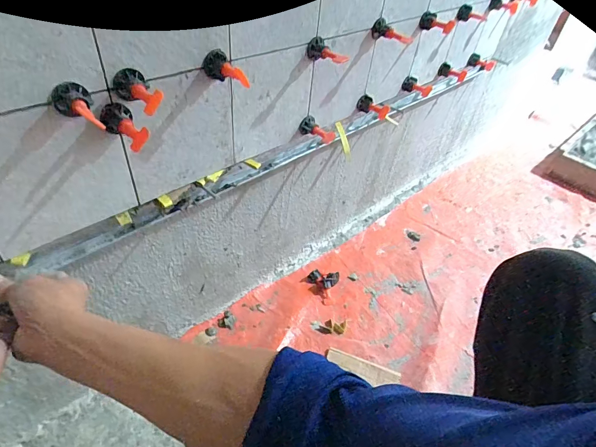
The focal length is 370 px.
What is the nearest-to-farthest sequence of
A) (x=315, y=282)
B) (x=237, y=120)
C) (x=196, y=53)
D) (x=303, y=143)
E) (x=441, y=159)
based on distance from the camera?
(x=196, y=53) → (x=237, y=120) → (x=303, y=143) → (x=315, y=282) → (x=441, y=159)

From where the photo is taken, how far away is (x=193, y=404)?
0.904 feet

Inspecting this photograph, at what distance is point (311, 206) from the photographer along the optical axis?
2.728 ft

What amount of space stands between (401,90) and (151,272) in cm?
62.1

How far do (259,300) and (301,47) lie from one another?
0.521 meters

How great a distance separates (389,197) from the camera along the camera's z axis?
44.17 inches

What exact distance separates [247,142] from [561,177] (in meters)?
1.255

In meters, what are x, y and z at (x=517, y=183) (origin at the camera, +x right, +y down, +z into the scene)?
(0.749, -0.137, 1.270)

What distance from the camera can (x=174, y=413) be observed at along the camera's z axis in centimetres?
27.9

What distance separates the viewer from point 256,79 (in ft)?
1.614

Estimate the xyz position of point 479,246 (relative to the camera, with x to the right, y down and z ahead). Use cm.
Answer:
(50.4, 6.4, 103.4)

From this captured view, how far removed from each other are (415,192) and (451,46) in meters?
0.456

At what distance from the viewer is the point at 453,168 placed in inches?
51.61

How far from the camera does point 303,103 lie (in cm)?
59.0

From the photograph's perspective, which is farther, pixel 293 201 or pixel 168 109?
pixel 293 201

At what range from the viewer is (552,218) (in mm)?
1152

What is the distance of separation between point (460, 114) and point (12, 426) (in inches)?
51.63

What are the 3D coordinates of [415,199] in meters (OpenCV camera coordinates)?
(0.364, -0.075, 1.150)

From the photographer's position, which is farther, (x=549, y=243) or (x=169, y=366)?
(x=549, y=243)

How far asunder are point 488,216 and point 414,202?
22.9 centimetres

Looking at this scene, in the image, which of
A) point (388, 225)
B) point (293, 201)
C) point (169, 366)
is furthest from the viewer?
point (388, 225)

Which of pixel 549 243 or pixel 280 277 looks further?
pixel 549 243

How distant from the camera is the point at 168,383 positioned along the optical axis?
284 mm
